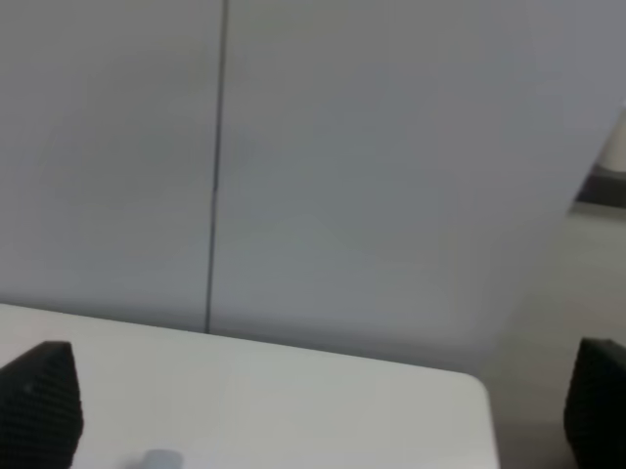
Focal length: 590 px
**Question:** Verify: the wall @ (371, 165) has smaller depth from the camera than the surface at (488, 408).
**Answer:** Yes

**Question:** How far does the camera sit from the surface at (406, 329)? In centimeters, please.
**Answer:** Its depth is about 79.7 cm.

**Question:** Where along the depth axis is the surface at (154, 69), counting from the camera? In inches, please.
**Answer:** I'd estimate 22.5 in.

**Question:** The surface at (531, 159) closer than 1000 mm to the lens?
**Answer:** Yes

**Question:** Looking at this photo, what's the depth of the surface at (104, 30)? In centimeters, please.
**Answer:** Approximately 55.1 cm.

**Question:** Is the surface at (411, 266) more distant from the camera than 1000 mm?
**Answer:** No

